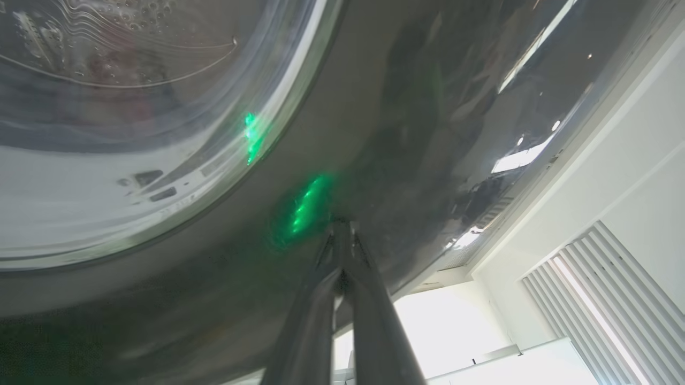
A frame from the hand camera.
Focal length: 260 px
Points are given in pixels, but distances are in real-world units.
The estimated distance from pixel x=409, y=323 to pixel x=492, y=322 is 0.82 meters.
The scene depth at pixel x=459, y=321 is 2.41 meters.
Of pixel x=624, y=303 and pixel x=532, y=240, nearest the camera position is pixel x=624, y=303.
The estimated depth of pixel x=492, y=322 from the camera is 2.41 meters.
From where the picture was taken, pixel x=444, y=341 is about 2.27 meters away.
